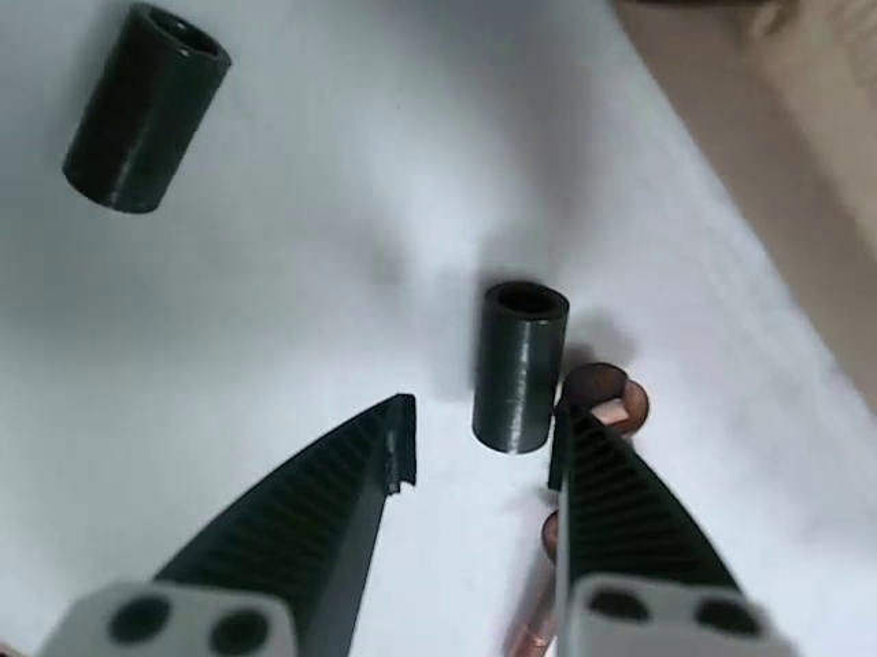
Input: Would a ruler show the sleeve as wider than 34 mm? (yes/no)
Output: no
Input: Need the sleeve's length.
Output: 35 mm
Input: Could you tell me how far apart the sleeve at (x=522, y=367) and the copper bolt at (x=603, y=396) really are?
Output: 25 mm
